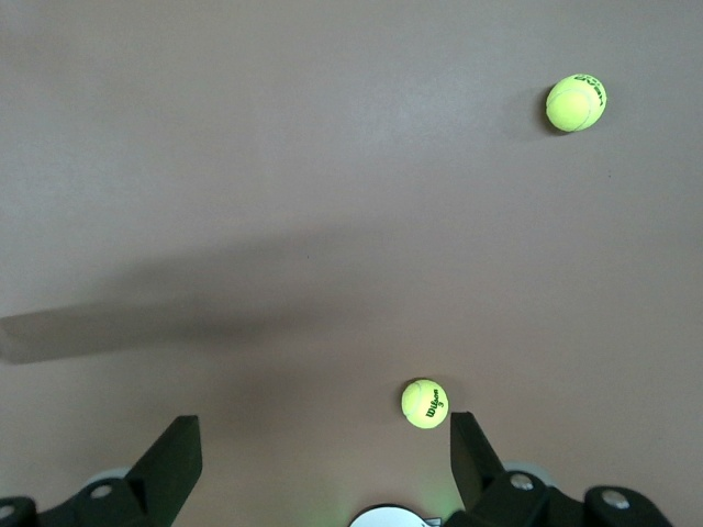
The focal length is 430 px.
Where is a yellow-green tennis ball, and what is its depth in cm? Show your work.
Pixel: (577, 99)
Edge pixels: (557, 83), (594, 121)
Span in pixels = √((594 − 557)² + (121 − 83)²) = 53 px
Actual span ≈ 6.5 cm
Depth = focal length × actual span ÷ span in pixels = 430 × 6.5 ÷ 53 = 52.7 cm
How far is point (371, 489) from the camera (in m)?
0.71
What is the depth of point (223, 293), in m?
0.63
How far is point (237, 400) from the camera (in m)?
0.67
